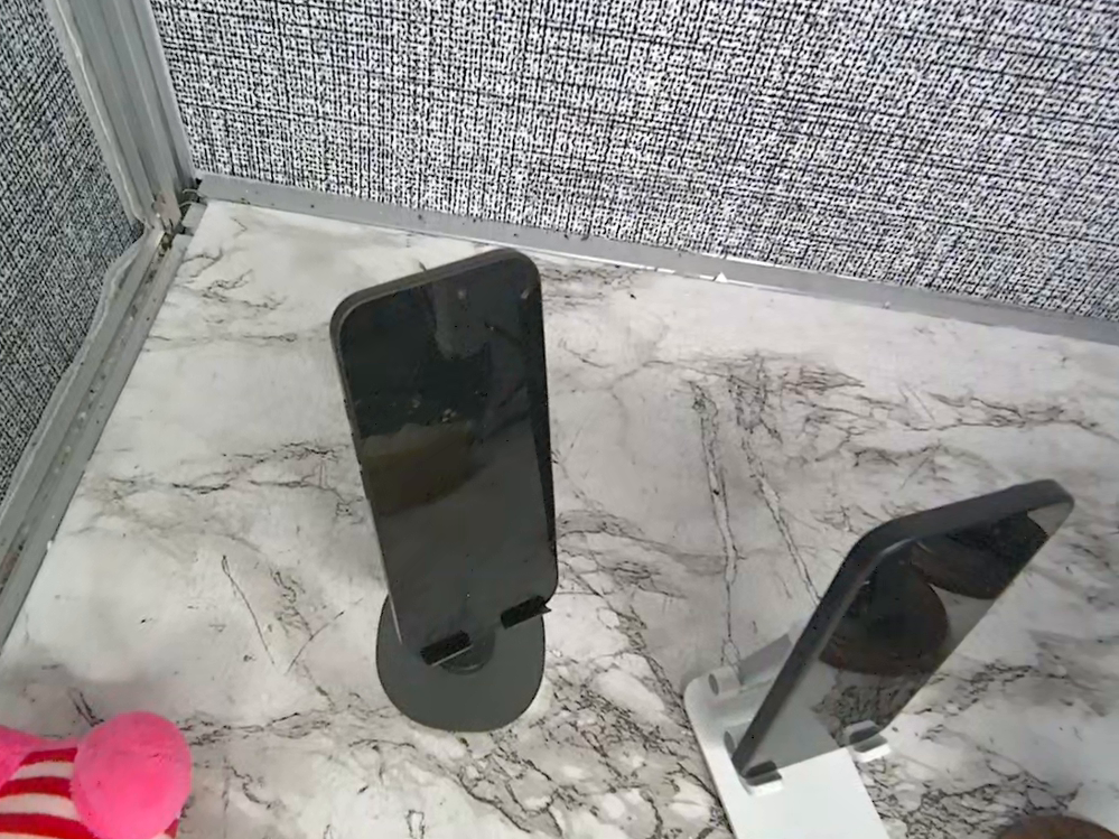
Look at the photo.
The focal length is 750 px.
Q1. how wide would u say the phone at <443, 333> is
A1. Around 7.1 cm.

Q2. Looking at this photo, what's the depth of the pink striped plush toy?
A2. Around 26.6 cm.

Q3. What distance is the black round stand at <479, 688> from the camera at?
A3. Around 35.9 cm.

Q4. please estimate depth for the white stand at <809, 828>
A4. Around 33.1 cm.

